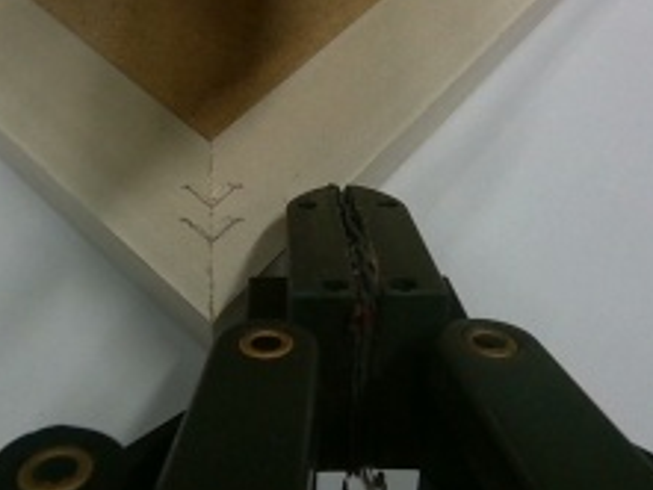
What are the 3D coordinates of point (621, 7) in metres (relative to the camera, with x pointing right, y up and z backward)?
(0.077, 0.063, -0.171)

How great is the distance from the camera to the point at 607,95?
0.519ft

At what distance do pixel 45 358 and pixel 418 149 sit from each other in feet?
0.284

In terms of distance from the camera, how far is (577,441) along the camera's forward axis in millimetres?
60

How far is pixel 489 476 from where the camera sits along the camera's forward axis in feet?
0.205

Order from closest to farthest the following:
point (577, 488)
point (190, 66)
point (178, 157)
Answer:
1. point (577, 488)
2. point (178, 157)
3. point (190, 66)

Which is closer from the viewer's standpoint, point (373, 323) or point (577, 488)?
point (577, 488)

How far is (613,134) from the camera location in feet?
0.504

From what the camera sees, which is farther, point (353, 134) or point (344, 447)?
point (353, 134)

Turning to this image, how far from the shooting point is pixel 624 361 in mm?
130

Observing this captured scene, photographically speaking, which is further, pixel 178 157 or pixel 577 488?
pixel 178 157

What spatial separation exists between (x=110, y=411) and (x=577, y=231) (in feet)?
0.333

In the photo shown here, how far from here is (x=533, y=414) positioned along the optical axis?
64 mm

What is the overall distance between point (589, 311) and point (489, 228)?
0.026 meters

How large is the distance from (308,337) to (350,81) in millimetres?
80

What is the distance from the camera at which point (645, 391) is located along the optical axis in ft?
0.421

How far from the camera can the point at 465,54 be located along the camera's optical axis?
0.480 ft

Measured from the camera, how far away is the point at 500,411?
0.210 ft

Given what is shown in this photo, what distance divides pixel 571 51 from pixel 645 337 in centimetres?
7.3

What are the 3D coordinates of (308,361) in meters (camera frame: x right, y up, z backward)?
(-0.002, -0.013, -0.070)

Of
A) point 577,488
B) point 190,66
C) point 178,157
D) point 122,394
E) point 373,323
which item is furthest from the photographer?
point 190,66

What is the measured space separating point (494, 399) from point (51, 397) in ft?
0.260

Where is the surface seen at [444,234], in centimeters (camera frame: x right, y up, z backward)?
(2.4, 0.2, -13.2)
